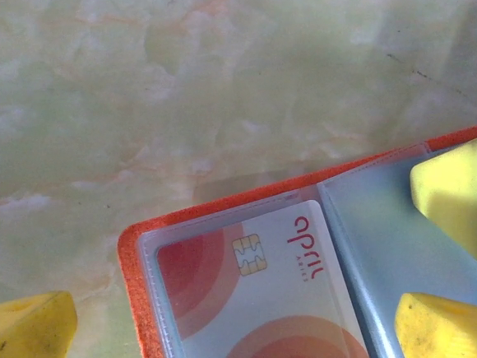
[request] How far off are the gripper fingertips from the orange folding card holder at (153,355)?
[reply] about 3.9 cm
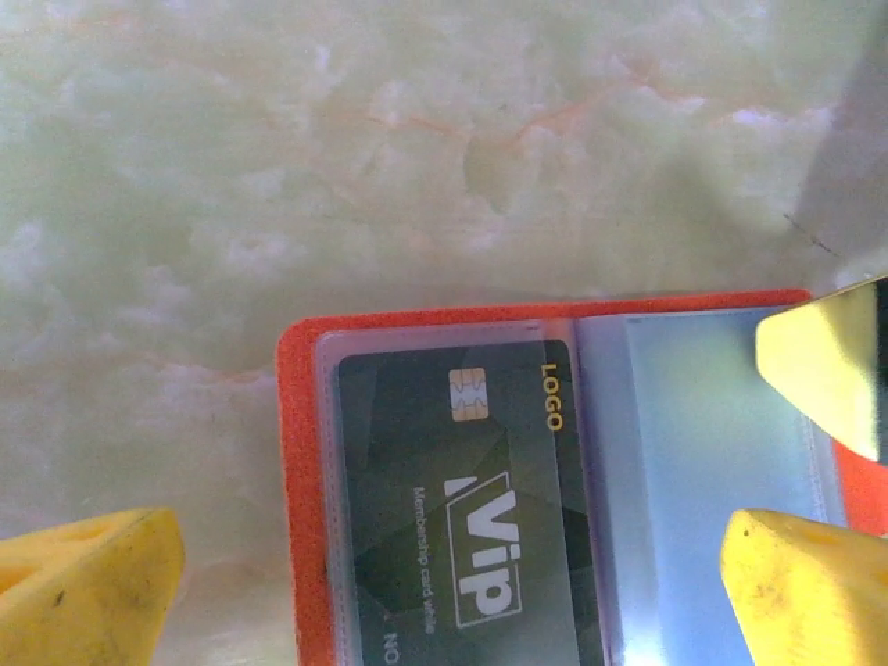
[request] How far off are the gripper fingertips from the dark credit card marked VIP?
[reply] about 2.5 cm
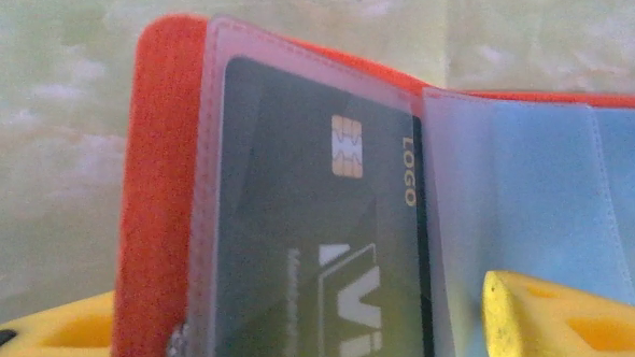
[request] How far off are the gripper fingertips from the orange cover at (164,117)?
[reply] about 5.5 cm
